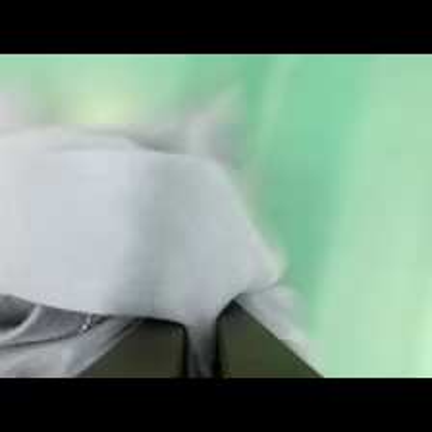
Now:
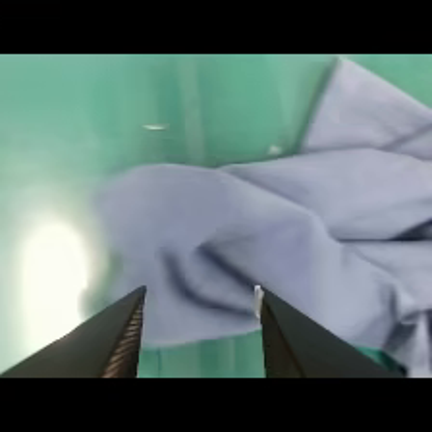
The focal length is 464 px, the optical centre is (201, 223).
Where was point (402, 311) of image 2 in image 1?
out of view
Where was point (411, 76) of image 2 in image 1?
out of view
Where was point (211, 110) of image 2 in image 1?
out of view
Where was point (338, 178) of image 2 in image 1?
out of view
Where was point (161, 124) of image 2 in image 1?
out of view
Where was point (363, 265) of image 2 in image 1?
out of view
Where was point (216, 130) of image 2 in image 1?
out of view
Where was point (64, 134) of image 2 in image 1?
out of view
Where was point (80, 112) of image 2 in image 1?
out of view
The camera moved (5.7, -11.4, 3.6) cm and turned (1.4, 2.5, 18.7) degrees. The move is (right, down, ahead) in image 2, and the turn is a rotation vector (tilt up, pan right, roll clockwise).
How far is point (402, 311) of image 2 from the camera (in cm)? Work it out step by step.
Match in image 1: out of view, so can't triangulate
Estimated depth: about 30.8 cm
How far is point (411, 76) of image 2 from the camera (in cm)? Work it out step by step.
Match in image 1: out of view, so can't triangulate
Estimated depth: about 33.3 cm
